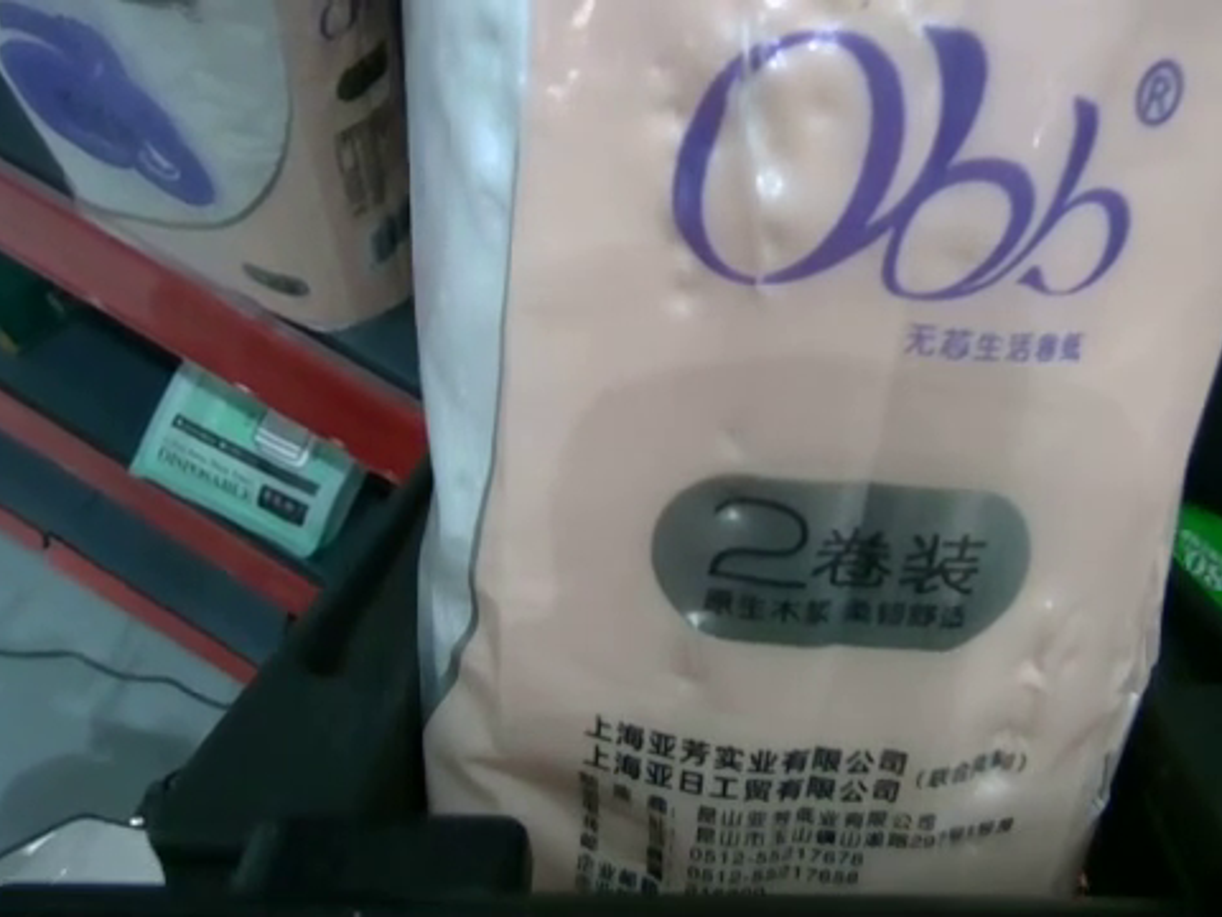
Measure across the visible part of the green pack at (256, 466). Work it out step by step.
Actual size ≈ 17.7 cm
Edge pixels: (154, 415), (345, 511)
Size in the image = √((345 − 154)² + (511 − 415)²) = 214 px
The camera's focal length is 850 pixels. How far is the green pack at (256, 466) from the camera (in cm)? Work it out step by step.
Depth = focal length × actual size ÷ size in the image = 850 × 17.7 ÷ 214 = 70.3 cm
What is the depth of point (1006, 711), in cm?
7.5
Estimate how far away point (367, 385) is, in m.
0.353
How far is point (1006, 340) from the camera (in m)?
0.065
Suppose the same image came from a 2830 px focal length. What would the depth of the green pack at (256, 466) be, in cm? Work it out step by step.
Depth = focal length × actual size ÷ size in the image = 2830 × 17.7 ÷ 214 = 234.1 cm
